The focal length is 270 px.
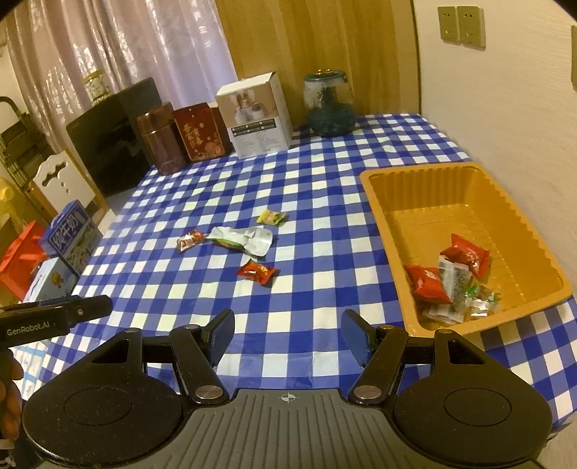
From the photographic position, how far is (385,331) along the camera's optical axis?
0.089m

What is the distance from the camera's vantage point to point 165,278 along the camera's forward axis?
1.361 ft

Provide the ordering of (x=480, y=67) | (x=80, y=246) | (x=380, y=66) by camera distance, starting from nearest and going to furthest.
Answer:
(x=480, y=67)
(x=380, y=66)
(x=80, y=246)

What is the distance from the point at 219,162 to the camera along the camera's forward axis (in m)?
0.675

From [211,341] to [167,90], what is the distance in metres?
1.746

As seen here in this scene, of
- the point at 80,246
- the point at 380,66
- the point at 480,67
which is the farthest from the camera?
the point at 80,246

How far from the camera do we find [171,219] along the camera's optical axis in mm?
533

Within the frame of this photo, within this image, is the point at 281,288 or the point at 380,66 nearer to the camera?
the point at 281,288

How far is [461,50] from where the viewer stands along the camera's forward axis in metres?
0.347

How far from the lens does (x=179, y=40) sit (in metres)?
1.122

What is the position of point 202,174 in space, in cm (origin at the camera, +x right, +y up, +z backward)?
(-20.0, 18.5, -64.6)

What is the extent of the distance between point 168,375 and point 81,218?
2.997ft

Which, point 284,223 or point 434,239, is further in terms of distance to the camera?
point 284,223

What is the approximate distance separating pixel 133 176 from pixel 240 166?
0.609 meters

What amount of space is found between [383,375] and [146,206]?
0.662 meters

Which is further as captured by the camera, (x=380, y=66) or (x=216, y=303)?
(x=380, y=66)

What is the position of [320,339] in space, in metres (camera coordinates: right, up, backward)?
(0.042, -0.101, -0.285)

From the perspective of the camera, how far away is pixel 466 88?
39.3cm

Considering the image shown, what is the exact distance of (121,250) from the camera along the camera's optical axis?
501 mm

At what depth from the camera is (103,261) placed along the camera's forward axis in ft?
1.607

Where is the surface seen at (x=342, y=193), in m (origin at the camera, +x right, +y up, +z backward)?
(0.107, 0.096, -0.462)

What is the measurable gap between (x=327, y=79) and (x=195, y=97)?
119.1 cm

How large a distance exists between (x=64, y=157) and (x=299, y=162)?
4.804ft
